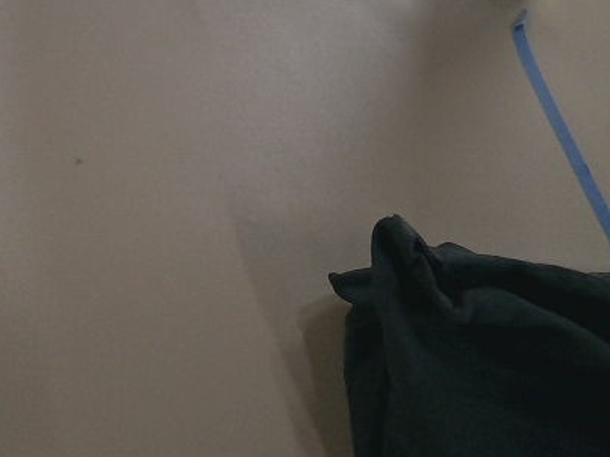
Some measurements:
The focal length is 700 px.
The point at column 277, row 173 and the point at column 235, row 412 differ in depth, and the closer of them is the point at column 235, row 412.
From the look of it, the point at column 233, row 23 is 39.9 centimetres from the camera.
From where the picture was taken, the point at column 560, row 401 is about 31.4 centimetres away.
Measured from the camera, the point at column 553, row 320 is 30.9 centimetres away.
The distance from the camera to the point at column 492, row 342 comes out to 31.7 centimetres.
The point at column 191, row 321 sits 31.9 centimetres from the camera.
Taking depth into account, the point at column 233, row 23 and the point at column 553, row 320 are 23.1 centimetres apart.
